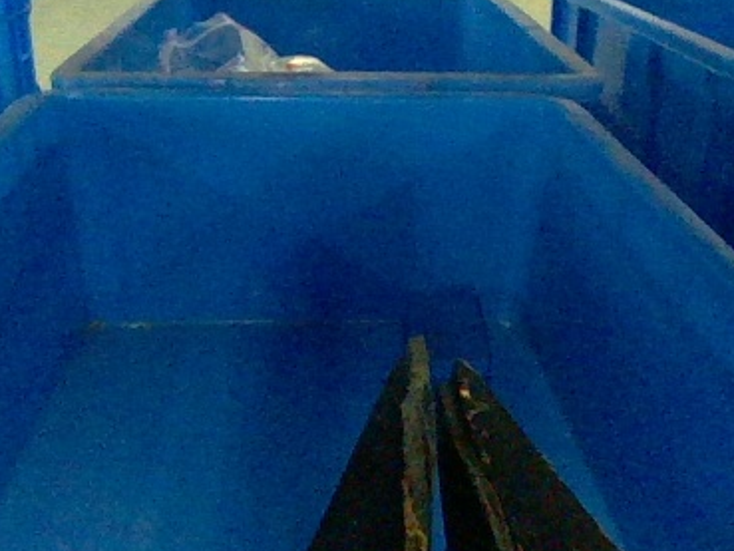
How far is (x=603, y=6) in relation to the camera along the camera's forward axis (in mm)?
735

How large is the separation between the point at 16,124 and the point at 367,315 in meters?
0.242

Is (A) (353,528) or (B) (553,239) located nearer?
(A) (353,528)

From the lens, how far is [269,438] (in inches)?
17.44

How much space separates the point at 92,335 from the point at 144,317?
34 mm

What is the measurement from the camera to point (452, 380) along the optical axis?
0.098m

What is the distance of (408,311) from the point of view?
530 mm

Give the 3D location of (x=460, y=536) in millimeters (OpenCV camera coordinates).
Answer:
(10, 27, 84)

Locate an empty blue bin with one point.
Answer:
(307, 197)

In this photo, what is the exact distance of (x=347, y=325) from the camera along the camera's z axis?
527mm

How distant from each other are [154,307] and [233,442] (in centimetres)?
12.7

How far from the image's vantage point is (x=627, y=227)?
0.365 meters

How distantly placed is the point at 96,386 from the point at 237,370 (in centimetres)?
8.2

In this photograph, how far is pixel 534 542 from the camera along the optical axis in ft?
0.233

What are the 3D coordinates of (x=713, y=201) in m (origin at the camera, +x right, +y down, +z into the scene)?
(0.246, -0.053, 0.568)

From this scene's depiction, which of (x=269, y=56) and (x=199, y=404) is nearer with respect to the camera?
(x=199, y=404)

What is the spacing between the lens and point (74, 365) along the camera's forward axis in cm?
48.9
